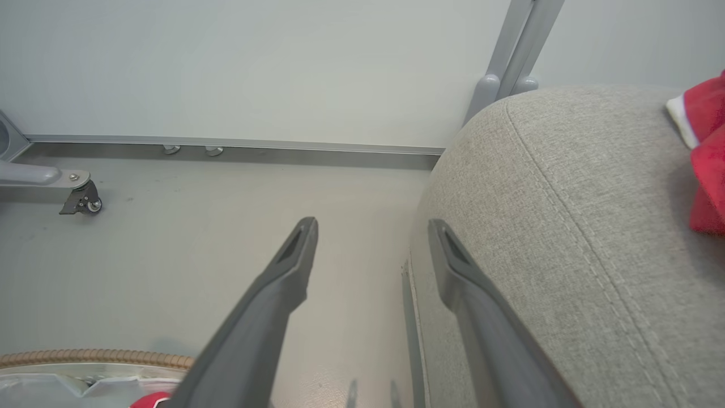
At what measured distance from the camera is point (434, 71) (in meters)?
0.463

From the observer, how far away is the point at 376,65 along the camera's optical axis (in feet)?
1.496

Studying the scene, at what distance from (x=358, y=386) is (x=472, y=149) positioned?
328mm

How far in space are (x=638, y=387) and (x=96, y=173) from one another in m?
0.864

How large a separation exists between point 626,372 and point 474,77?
47.1 cm

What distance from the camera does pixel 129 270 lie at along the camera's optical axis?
0.451 metres

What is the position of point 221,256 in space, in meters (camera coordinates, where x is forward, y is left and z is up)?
(0.476, 0.245, -0.092)

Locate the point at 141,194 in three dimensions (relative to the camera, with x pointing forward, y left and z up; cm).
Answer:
(55.8, 45.4, 1.8)

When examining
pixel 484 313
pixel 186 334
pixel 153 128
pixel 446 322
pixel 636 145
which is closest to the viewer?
pixel 484 313

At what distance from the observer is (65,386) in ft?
0.818

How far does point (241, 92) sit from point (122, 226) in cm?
33.8

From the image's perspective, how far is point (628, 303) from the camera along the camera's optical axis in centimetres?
11.5

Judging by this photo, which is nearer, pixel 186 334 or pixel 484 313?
pixel 484 313

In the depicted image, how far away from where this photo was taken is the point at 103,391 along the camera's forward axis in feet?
0.857

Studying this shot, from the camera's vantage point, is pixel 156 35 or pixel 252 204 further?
pixel 252 204

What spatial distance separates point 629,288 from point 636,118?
12.6 centimetres

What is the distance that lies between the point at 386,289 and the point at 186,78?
49.4 centimetres

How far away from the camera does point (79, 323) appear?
1.285 feet

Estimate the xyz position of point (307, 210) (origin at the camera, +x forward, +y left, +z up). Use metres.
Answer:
(0.552, 0.109, -0.014)

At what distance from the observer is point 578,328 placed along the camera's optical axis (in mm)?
123

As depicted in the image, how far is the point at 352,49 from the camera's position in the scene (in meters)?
0.437

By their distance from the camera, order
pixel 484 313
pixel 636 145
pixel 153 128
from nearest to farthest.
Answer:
pixel 484 313 → pixel 636 145 → pixel 153 128

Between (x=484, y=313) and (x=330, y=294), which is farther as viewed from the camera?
(x=330, y=294)
